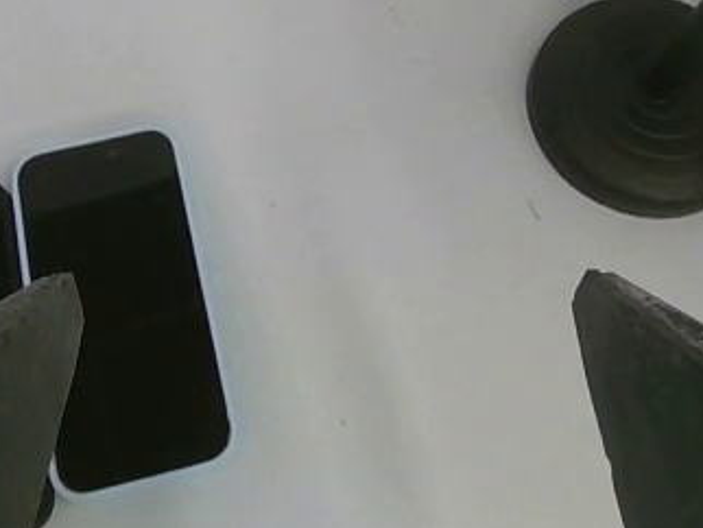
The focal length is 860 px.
So how far is point column 75, row 79 from point column 394, row 286 in mm? Just the number. 179
So how far is point column 51, row 439 from point column 468, row 505 in mm? Just the number. 242
So how far is point column 343, row 389 from point column 693, row 42 in mm? Just the number. 205
Roughly how much farther back than point column 51, row 439 is point column 468, row 505 in mm? Just the number. 212
